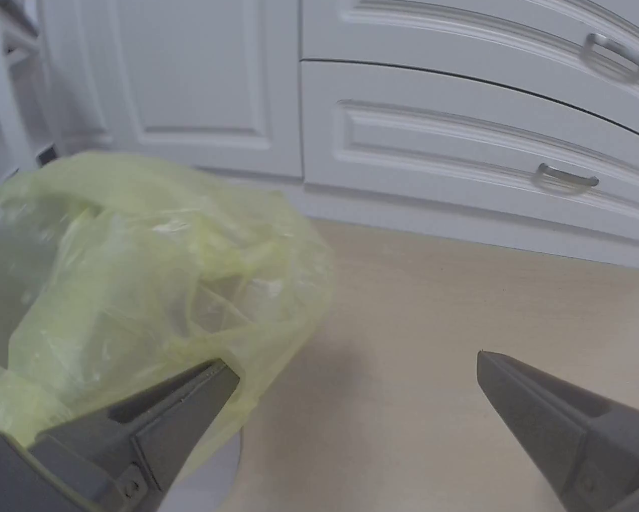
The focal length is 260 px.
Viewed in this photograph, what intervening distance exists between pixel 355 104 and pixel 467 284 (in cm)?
30.5

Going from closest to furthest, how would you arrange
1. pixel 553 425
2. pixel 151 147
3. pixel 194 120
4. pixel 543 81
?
pixel 553 425 < pixel 543 81 < pixel 194 120 < pixel 151 147

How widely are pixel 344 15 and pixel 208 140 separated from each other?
29.1 centimetres

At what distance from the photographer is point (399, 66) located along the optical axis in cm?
24.8

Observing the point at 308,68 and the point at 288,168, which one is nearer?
the point at 308,68

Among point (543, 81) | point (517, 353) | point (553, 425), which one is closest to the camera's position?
point (553, 425)

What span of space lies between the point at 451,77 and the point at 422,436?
1.304ft

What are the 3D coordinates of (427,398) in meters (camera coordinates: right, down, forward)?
(0.114, 0.158, 0.253)

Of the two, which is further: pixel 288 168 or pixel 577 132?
pixel 288 168

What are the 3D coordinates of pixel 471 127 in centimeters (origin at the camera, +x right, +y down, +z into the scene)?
(19.1, -16.1, 27.0)

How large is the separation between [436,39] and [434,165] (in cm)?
16.6

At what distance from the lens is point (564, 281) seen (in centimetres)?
33.6

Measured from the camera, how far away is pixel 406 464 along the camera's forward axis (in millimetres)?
209

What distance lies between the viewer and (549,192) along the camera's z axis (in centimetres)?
28.7

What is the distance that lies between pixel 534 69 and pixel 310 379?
442mm

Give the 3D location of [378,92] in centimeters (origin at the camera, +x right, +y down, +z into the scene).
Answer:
(6.9, -20.1, 27.7)

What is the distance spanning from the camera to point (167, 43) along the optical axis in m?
0.29

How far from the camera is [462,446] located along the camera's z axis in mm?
211

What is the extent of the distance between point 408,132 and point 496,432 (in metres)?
0.37

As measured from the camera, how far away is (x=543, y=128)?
0.23 meters

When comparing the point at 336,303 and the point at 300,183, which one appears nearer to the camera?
the point at 336,303

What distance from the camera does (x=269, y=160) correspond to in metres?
0.40

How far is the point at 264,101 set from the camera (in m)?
0.33
